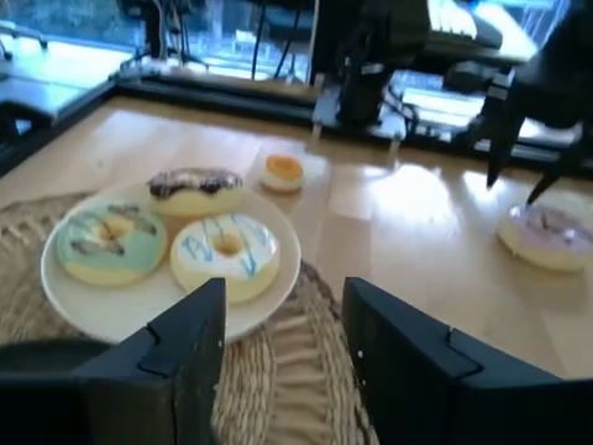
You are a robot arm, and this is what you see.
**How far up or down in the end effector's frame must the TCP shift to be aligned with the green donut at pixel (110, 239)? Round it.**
down 6 cm

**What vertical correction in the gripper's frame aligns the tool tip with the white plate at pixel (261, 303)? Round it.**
down 9 cm

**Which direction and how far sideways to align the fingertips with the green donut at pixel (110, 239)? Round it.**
left 12 cm

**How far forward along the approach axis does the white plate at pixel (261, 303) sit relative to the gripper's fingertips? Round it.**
15 cm

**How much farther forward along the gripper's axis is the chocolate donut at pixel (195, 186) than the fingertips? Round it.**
21 cm

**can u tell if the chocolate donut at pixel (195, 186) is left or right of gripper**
left

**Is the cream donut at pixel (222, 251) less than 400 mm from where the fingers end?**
yes

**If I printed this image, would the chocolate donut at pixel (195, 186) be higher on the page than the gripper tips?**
yes

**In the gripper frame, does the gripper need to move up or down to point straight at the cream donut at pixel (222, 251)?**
down

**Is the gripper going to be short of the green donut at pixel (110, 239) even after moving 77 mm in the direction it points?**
yes

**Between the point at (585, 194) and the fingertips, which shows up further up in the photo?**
the point at (585, 194)

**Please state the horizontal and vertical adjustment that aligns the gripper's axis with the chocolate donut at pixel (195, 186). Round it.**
left 5 cm, then down 2 cm

